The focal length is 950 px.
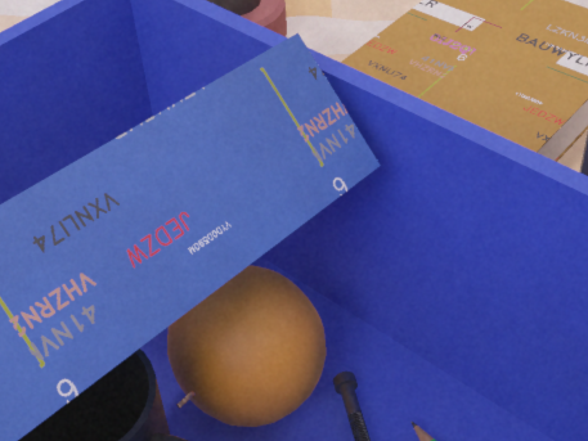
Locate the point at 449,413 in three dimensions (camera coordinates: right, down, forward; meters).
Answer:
(0.082, 0.102, 0.504)

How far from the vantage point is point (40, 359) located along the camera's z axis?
0.332m

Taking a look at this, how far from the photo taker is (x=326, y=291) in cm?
56.2

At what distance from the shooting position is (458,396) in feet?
1.678

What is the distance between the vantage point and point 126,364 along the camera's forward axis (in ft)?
1.428

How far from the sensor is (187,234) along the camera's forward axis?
0.371 meters

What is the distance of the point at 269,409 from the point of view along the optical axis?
0.465 m

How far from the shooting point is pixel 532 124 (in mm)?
623

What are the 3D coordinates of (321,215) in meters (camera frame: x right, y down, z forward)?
(0.015, -0.003, 0.519)

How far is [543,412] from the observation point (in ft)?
1.579

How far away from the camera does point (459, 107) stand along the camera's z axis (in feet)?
2.098
